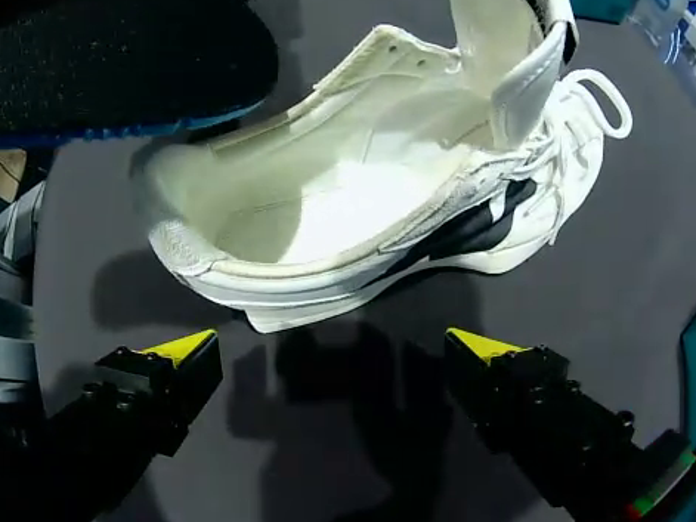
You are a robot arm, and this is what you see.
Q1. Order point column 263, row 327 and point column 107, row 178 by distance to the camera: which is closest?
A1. point column 263, row 327

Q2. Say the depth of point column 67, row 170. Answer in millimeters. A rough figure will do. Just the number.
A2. 241

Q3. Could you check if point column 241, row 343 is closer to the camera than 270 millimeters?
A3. Yes.

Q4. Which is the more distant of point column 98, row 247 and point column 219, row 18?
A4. point column 98, row 247

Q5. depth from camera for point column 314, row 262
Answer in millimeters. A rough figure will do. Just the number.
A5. 110

